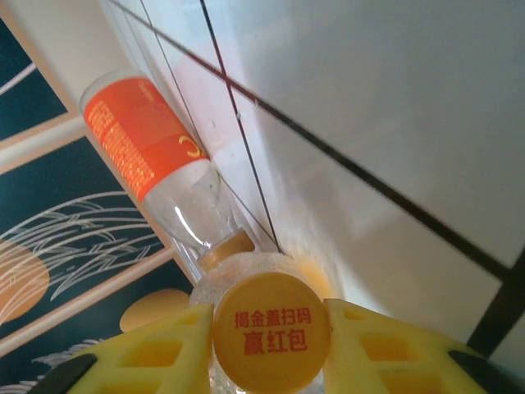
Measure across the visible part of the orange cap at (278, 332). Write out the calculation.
True size ≈ 2.9 cm
Edges: (213, 332), (329, 332)
Size in pixels = 329 - 213 = 116 px
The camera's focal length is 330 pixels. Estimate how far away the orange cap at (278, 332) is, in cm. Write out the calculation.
Distance = focal length × true size / size in pixels = 330 × 2.9 / 116 = 8.2 cm
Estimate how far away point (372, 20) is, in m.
0.044
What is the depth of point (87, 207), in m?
0.586
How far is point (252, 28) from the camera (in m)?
0.076
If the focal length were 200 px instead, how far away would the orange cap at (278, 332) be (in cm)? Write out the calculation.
Distance = focal length × true size / size in pixels = 200 × 2.9 / 116 = 5.0 cm
